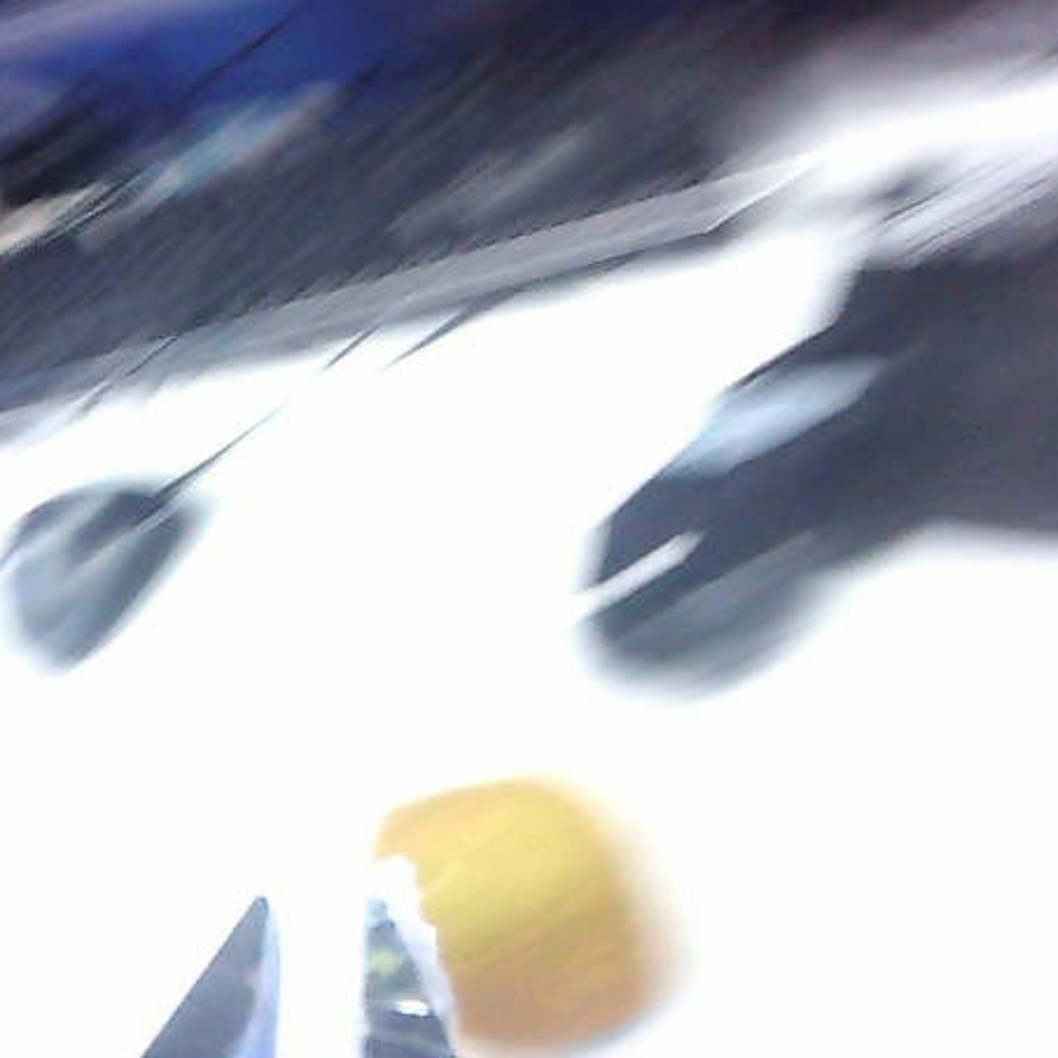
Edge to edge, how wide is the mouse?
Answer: Around 64 mm
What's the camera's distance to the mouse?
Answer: Around 368 mm
